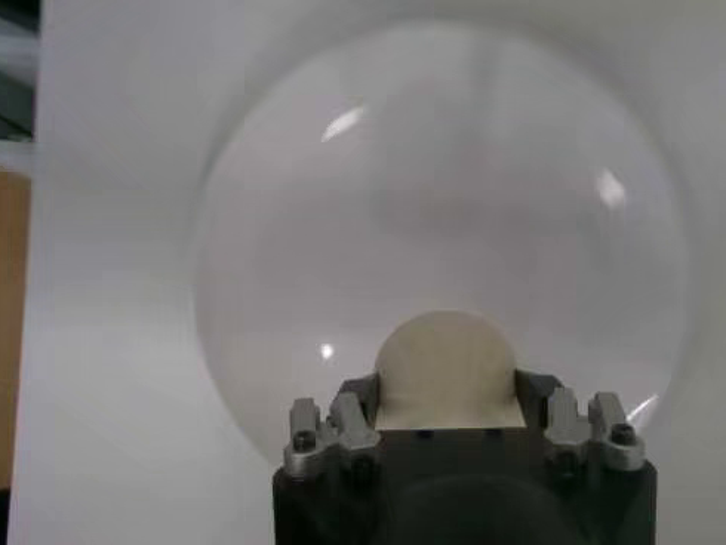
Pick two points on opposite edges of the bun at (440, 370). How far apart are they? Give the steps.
Real span: about 6.5 cm
Edges: (377, 371), (515, 369)
Apparent span = sqrt((515 - 377)^2 + (371 - 369)^2) = 138 px
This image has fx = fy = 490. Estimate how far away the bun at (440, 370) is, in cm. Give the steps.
Distance = focal length * real span / apparent span = 490 * 6.5 / 138 = 23.1 cm
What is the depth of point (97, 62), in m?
0.318
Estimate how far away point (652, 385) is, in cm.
33.1
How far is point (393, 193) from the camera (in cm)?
32.5
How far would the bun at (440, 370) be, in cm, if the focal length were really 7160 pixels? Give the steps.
Distance = focal length * real span / apparent span = 7160 * 6.5 / 138 = 337.2 cm
